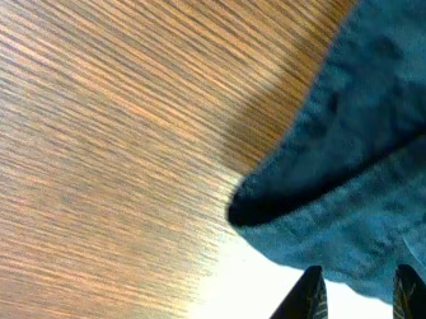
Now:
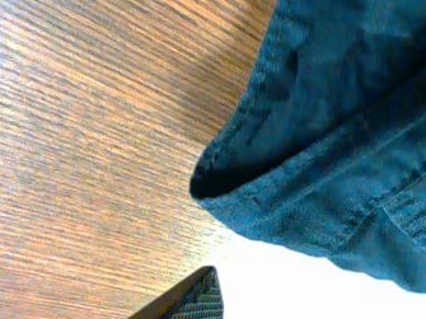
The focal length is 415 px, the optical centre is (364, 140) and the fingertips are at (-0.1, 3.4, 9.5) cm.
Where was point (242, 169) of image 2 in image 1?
[276, 199]
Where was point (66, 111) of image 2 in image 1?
[116, 138]
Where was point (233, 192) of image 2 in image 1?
[272, 222]
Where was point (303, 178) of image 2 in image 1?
[337, 211]
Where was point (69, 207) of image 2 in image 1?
[104, 227]
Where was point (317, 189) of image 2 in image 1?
[349, 221]
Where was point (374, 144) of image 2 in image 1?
[404, 182]
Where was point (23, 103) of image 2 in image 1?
[77, 129]
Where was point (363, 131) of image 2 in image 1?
[394, 170]
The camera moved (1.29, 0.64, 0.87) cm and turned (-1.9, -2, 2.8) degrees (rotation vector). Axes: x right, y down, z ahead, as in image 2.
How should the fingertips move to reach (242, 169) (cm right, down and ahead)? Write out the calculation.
Same point in image 1: (276, 199)
Lens distortion: small
With the camera's turn undone = (276, 199) rotated by (1.9, 2, -2.8) degrees = (294, 189)
Shift in x = 294 - 242 = 52 px
Pixels from centre = 294 - 364 = -70 px
Depth = (focal length · move right - pixels from centre · move ahead) / shift = (415 · 1.29 - (-70) · 0.87) / 52 = (535.35 - (-60.9)) / 52 = 596.25 / 52 = 11.5 cm
Right of the camera = (x - centre x) · depth / focal length = (242 - 364) · 11.5 / 415 = -3.4 cm
Down from the camera = (y - centre y) · depth / focal length = (169 - 140) · 11.5 / 415 = 0.8 cm
Offset = (right, down, depth) - fingertips = (-3.4, 0.8, 11.5) - (-0.1, 3.4, 9.5) = (-3.3, -2.6, 2.0) cm
Would the fingertips close on that exact spot? no
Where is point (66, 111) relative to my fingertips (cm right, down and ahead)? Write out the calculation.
Same point in image 1: (116, 138)
Lens distortion: small
With the camera's turn undone = (116, 138) rotated by (1.9, 2, -2.8) degrees = (135, 136)
Shift in x = 135 - 66 = 69 px
Pixels from centre = 135 - 364 = -229 px
Depth = (focal length · move right - pixels from centre · move ahead) / shift = (415 · 1.29 - (-229) · 0.87) / 69 = (535.35 - (-199.23)) / 69 = 734.58 / 69 = 10.6 cm
Right of the camera = (x - centre x) · depth / focal length = (66 - 364) · 10.6 / 415 = -7.6 cm
Down from the camera = (y - centre y) · depth / focal length = (111 - 140) · 10.6 / 415 = -0.7 cm
Offset = (right, down, depth) - fingertips = (-7.6, -0.7, 10.6) - (-0.1, 3.4, 9.5) = (-7.5, -4.1, 1.1) cm
Would the fingertips close on that exact spot? no
